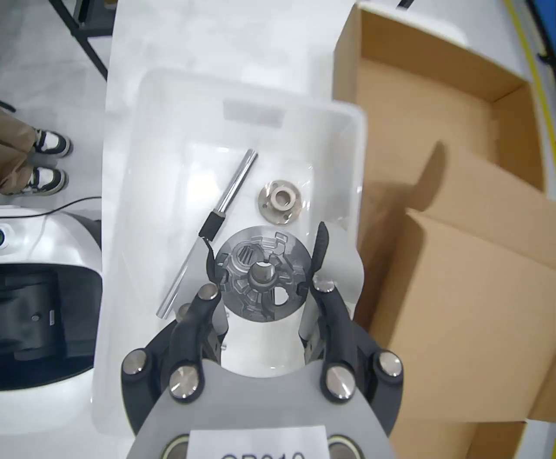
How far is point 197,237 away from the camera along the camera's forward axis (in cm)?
25.4

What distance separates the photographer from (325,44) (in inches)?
12.06

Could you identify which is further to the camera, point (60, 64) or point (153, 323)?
point (60, 64)

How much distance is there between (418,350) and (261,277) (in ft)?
0.665

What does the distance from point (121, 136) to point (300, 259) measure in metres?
0.279

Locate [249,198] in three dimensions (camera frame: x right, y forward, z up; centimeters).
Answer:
(-2.9, 26.6, 3.0)

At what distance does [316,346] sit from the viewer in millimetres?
77

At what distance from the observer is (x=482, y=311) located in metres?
0.207

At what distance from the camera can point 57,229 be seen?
487 mm

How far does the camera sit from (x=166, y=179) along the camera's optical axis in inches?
9.66

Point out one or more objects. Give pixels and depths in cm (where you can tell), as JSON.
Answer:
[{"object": "dark grey round toothed hub", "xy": [260, 278], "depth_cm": 11.5}, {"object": "chrome rod", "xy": [230, 196], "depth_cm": 25.9}, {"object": "clear plastic bin", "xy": [173, 88]}, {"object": "small metal flange", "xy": [279, 201], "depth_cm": 25.9}]

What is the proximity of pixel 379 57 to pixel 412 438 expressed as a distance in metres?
0.571

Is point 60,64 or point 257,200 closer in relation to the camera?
point 257,200

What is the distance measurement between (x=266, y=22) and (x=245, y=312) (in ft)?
1.300

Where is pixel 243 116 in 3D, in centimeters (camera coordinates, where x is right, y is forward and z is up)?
(-3.0, 21.6, 11.1)

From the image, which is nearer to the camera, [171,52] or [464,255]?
[464,255]

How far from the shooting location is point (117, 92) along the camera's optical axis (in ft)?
0.852

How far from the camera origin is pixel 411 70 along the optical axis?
1.041 ft
